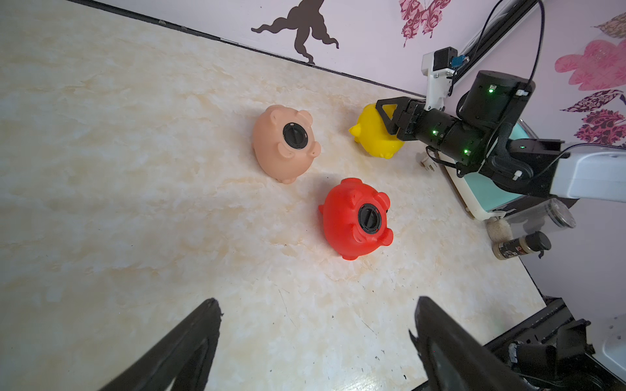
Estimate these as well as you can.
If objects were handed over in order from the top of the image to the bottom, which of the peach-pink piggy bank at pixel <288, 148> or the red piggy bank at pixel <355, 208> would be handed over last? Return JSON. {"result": "the red piggy bank"}
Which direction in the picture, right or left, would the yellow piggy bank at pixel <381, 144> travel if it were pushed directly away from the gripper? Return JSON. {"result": "right"}
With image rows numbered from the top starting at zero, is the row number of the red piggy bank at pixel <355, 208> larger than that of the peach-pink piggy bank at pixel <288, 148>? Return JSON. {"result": "yes"}
